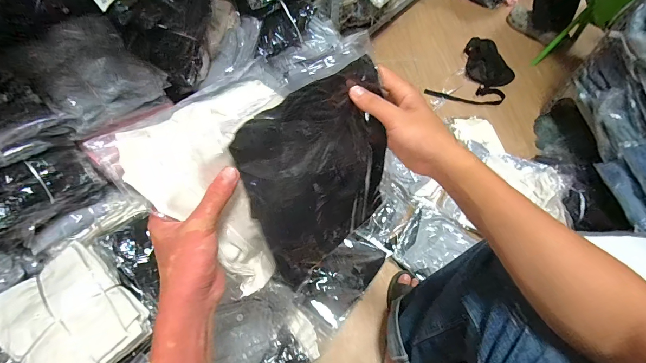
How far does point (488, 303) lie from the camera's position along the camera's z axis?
402mm

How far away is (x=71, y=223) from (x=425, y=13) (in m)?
1.499

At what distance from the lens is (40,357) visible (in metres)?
0.624

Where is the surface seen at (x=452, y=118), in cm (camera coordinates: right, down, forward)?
(44.5, -21.5, 110.7)

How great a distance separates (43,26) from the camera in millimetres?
664

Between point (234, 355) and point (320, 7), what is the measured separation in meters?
0.978

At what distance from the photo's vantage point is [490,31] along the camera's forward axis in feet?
4.505

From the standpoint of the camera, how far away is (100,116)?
69.2cm

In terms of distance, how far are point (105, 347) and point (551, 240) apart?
0.823 meters

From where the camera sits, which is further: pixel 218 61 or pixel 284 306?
pixel 218 61

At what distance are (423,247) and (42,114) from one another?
0.904 meters

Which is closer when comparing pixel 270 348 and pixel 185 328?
pixel 185 328

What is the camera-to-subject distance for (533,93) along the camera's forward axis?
1213 millimetres

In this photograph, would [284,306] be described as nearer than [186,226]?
No

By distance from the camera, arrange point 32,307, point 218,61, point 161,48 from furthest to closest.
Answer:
point 218,61
point 161,48
point 32,307

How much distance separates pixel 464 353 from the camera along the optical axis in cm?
43.2

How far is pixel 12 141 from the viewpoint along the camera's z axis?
1.969ft

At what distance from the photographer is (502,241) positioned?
0.338 meters

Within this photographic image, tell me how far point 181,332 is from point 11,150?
592 millimetres

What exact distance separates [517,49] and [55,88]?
155.2 centimetres

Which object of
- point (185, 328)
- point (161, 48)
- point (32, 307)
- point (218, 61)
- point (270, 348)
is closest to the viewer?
point (185, 328)

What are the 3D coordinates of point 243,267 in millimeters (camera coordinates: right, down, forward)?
(-91, 98, 368)

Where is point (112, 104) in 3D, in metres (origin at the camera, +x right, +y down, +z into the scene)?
(-0.457, -0.166, 0.700)
